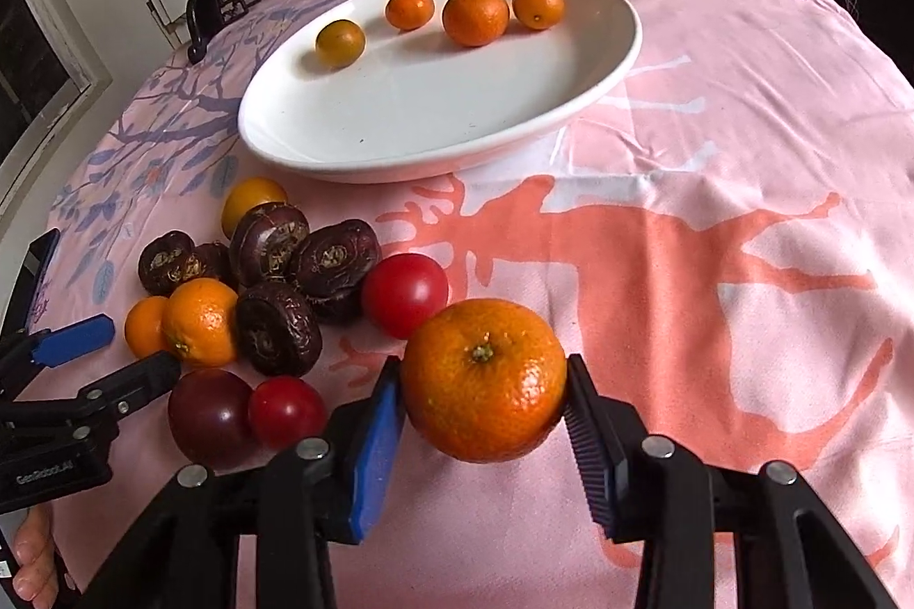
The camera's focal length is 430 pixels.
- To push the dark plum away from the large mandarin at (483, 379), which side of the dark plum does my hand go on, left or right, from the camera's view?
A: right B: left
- A
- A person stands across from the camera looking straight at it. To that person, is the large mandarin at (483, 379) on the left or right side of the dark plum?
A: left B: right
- A
